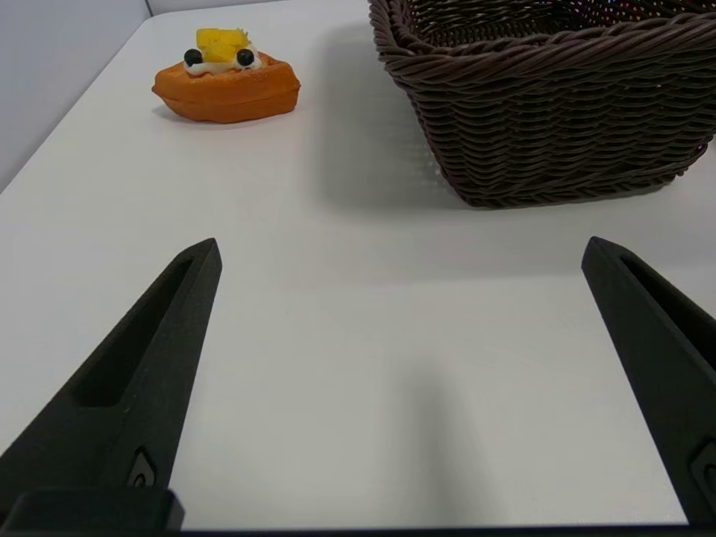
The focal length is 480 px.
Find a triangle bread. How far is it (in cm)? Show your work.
Position in the image: (226, 82)
Edges: (202, 121), (257, 50)
Size in the image = sqrt((257 - 202)^2 + (121 - 50)^2) = 90 px
Physical size: about 6.9 cm
Distance = focal length * physical size / size in the image = 480 * 6.9 / 90 = 36.8 cm
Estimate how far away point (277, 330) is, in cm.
23.1
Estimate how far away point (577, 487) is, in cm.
17.0
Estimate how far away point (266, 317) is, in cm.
23.7
